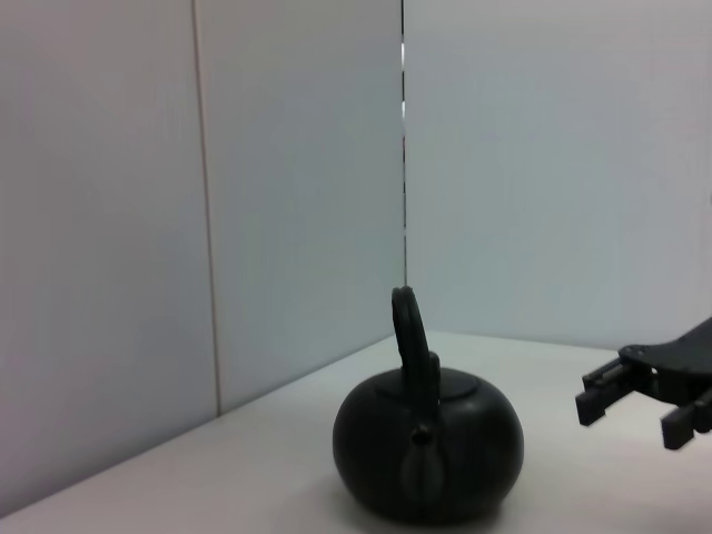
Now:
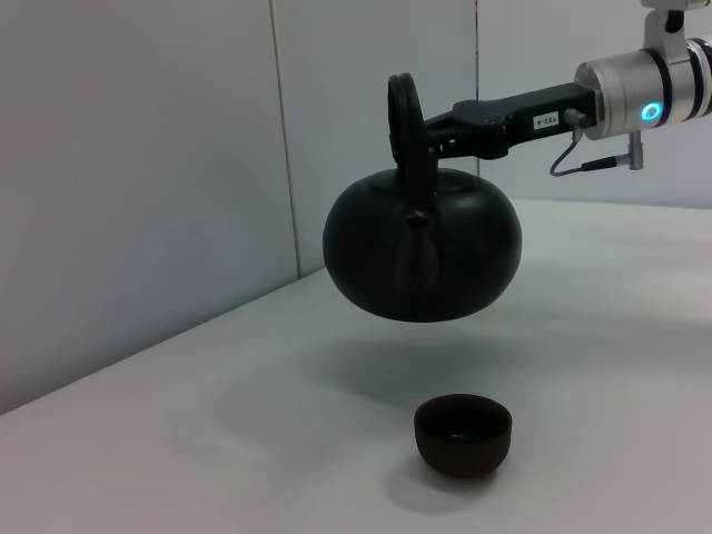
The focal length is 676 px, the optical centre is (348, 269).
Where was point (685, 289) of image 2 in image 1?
[611, 442]
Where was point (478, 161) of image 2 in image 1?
hidden
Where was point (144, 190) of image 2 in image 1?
[51, 327]
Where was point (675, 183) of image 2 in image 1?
[595, 325]
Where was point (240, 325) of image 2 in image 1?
[148, 475]
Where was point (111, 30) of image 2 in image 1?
[31, 162]
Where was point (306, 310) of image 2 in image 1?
[222, 458]
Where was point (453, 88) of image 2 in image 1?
[382, 223]
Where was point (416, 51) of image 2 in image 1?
[347, 189]
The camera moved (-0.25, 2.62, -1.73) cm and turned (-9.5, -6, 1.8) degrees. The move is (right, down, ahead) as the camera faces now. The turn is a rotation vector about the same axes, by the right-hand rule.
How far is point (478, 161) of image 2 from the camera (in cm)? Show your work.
Match in image 1: hidden, so can't triangulate
Estimated depth ≈ 98.8 cm
